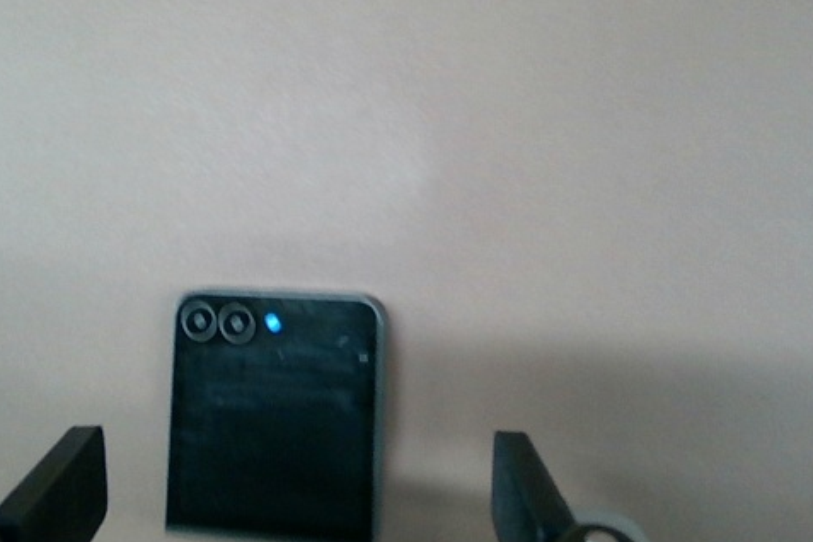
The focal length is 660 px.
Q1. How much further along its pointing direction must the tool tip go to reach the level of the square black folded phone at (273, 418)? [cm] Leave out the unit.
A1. 5

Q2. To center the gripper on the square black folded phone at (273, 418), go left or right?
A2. left

